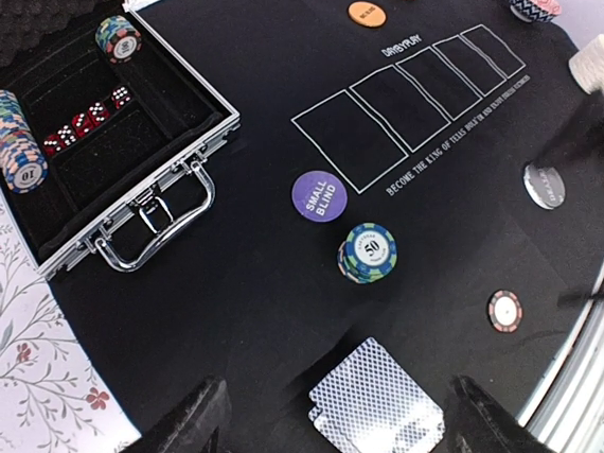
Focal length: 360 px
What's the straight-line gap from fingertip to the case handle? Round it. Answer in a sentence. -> Right now, the case handle is 21 cm from the gripper tips.
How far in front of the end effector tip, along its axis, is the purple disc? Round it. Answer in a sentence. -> The forward offset of the purple disc from the gripper's fingertips along the gripper's axis is 22 cm.
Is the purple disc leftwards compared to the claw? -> Yes
